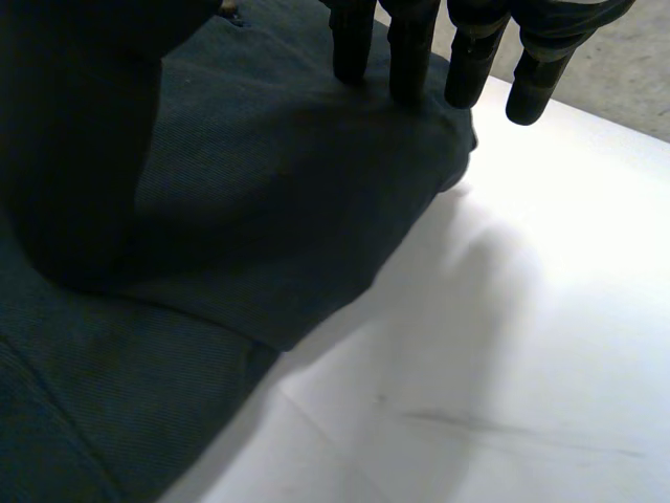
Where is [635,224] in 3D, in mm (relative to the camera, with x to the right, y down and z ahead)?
(256, -20, 344)

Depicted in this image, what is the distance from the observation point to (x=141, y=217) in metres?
0.154

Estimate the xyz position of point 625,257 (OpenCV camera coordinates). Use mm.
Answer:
(228, 7, 316)

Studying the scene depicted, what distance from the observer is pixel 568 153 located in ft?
1.354

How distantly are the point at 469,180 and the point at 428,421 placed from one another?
0.730 feet

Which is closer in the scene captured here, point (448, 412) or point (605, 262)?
point (448, 412)

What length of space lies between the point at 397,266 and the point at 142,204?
0.177 meters

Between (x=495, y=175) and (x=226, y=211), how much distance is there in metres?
0.287

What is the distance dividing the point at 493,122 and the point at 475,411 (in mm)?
328

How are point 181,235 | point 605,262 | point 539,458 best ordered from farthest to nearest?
point 605,262 → point 539,458 → point 181,235

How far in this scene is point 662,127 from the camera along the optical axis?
0.461m

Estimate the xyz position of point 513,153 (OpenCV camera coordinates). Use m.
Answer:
(0.178, -0.092, 0.401)

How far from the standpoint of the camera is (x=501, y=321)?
0.265 m

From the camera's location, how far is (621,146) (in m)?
0.434

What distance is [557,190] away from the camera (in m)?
0.366

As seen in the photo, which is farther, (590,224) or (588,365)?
(590,224)

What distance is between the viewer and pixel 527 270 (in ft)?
0.975

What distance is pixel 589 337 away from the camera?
0.263 m

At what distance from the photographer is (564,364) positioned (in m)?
0.249

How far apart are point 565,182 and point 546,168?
23mm

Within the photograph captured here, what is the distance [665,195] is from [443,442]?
0.332m

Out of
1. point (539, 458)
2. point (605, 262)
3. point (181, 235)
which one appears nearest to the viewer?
point (181, 235)

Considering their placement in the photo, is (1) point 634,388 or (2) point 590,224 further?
(2) point 590,224
